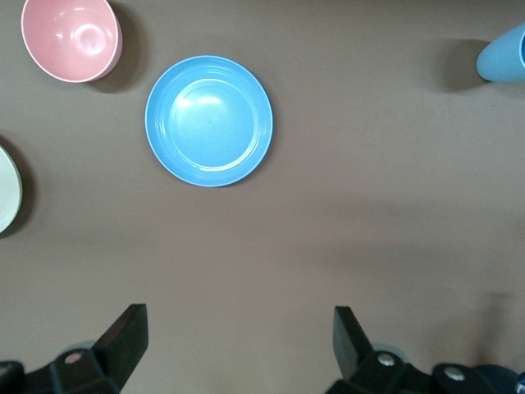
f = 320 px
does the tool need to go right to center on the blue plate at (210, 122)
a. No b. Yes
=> a
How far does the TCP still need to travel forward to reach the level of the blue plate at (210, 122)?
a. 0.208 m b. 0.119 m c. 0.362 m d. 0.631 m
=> c
